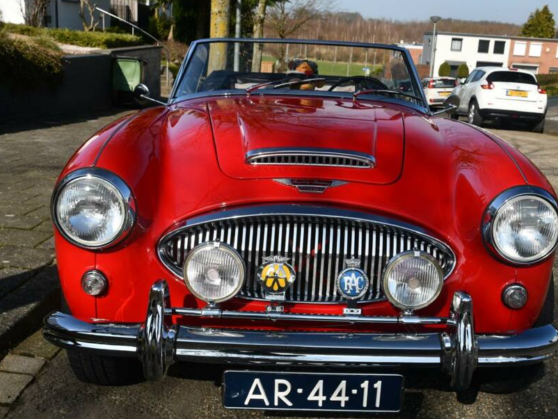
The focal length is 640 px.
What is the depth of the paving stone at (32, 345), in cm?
297.9
